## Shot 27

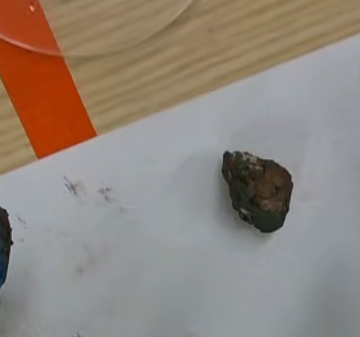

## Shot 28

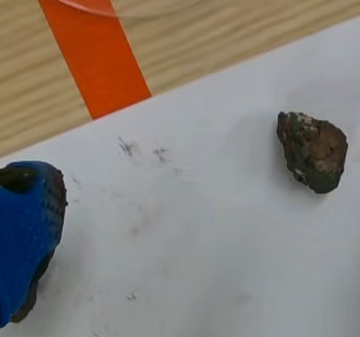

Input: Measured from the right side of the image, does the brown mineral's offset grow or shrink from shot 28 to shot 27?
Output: grow
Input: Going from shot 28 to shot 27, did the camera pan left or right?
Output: right
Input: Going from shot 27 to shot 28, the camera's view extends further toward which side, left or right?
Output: left
